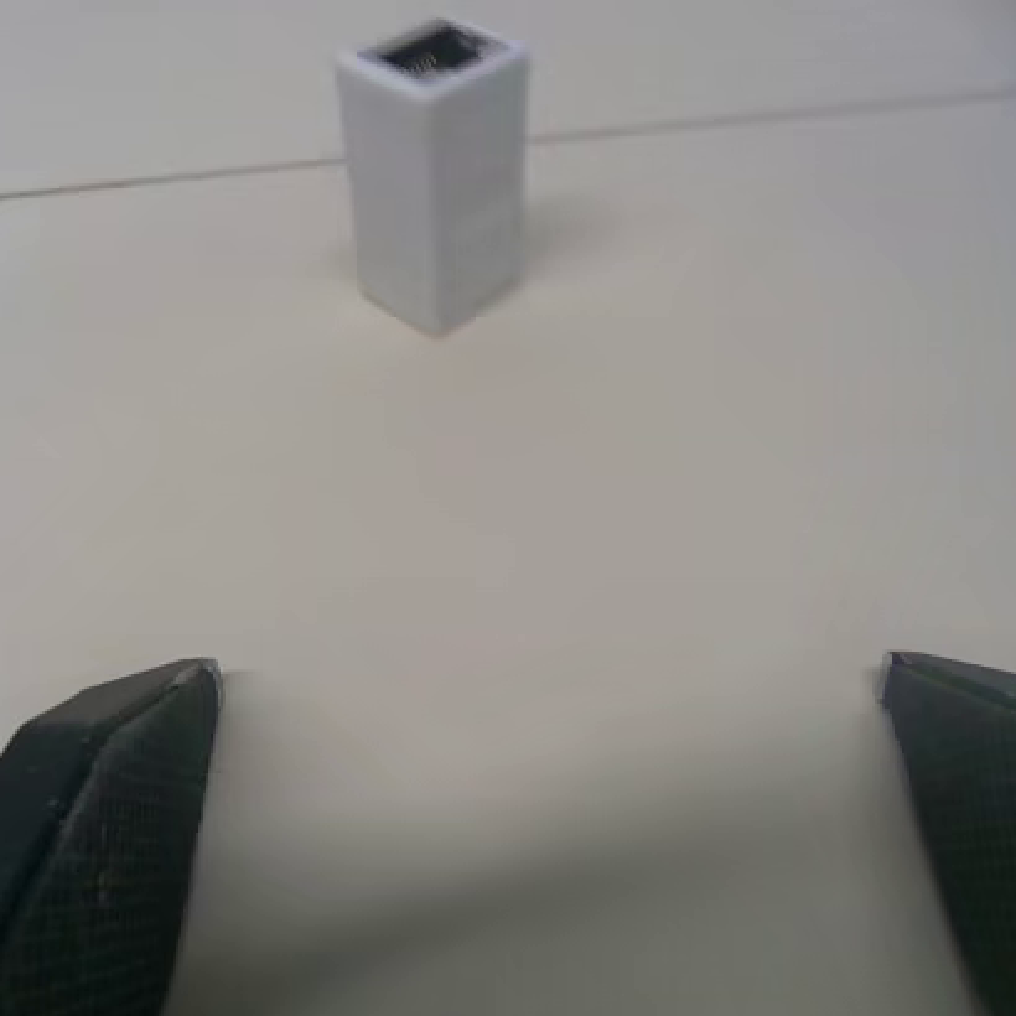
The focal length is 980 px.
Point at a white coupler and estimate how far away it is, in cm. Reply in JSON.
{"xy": [434, 174], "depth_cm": 12.0}
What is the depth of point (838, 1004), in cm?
8.4
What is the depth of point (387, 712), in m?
0.101
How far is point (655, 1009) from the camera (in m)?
0.084
